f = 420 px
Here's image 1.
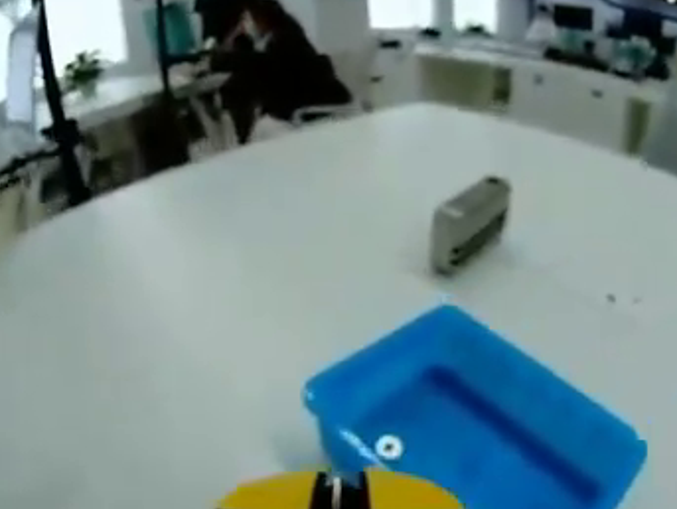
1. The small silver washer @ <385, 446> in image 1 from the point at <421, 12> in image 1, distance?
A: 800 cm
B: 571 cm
B
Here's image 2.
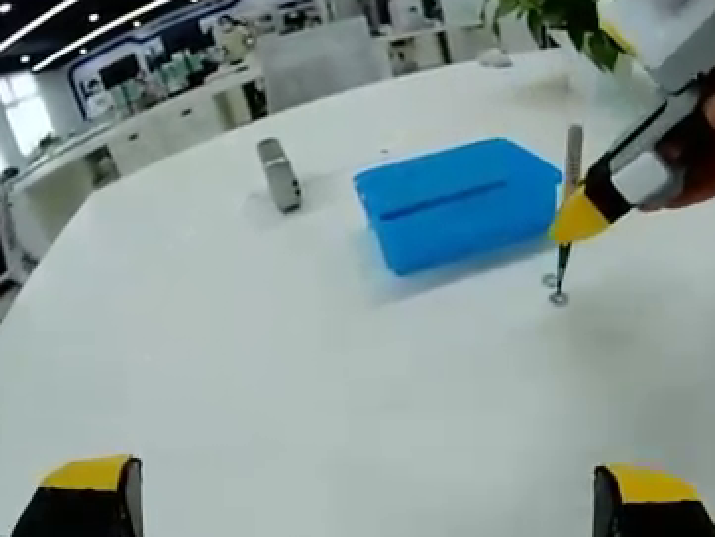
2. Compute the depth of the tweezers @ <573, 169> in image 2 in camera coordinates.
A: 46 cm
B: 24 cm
B
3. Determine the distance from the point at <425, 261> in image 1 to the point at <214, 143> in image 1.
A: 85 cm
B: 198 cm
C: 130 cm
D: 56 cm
B
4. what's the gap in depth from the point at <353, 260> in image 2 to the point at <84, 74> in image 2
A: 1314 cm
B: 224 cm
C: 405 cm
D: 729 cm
C
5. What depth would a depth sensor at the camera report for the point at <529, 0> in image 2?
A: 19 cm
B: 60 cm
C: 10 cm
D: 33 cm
B
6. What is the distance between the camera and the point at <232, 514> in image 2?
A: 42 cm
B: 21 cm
B
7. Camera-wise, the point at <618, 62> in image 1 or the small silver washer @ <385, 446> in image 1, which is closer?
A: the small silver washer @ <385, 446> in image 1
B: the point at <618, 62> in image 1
A
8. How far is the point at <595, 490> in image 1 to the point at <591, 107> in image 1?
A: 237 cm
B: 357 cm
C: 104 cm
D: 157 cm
A
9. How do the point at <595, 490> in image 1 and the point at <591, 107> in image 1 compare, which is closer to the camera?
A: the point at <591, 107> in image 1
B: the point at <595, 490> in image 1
B
